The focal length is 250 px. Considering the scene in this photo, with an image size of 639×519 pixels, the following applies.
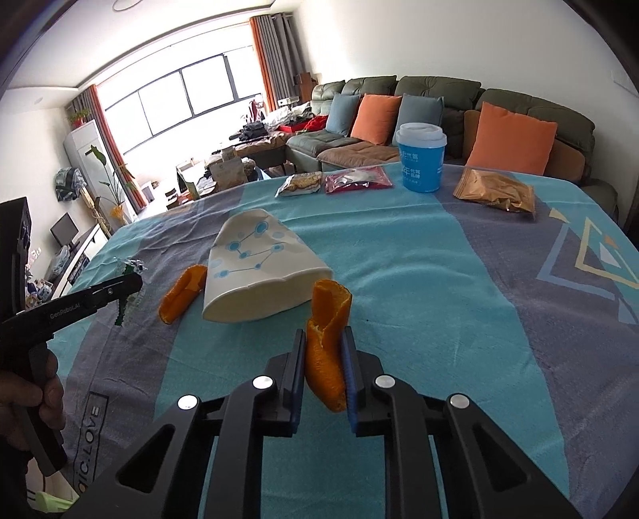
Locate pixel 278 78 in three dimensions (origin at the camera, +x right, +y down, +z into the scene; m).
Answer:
(-0.636, -2.894, 2.680)

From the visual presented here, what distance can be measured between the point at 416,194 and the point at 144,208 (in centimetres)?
407.3

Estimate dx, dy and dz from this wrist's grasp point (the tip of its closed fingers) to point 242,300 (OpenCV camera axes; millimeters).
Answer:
(-52, -21, 24)

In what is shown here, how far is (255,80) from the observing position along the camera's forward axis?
3.635 meters

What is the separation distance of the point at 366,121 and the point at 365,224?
5.636ft

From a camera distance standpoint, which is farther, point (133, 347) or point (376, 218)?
point (376, 218)

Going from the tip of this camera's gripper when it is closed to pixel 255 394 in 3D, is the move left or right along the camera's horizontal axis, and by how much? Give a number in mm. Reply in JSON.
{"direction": "left", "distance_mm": 22}

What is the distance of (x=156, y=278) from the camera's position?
9.15 inches

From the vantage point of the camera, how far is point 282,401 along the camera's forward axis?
2.79 inches

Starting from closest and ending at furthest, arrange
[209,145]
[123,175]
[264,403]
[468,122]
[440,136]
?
[264,403] → [440,136] → [468,122] → [123,175] → [209,145]

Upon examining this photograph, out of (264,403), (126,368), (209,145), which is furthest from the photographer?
(209,145)

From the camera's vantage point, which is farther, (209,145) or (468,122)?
(209,145)

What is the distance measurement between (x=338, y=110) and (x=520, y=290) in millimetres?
2245

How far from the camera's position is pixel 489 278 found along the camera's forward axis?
157mm

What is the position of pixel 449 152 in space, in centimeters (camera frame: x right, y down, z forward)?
(74.7, -72.1, 115.2)

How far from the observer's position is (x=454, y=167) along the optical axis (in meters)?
0.302

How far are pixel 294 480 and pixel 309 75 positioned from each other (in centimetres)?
389.5

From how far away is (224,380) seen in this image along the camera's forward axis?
0.453 feet

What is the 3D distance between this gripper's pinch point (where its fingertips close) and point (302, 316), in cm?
4.1

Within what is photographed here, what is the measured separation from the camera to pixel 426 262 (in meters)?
0.182

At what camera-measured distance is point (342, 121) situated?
1.804 m

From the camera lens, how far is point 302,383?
0.086m

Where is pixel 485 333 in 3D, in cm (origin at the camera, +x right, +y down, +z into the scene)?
(10.4, 3.6, 12.8)

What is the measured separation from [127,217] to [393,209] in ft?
11.987

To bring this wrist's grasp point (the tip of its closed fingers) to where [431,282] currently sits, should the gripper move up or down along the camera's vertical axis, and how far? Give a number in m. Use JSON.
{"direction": "up", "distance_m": 0.032}

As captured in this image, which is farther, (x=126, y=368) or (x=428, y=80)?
(x=428, y=80)

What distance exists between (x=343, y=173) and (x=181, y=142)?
513.5cm
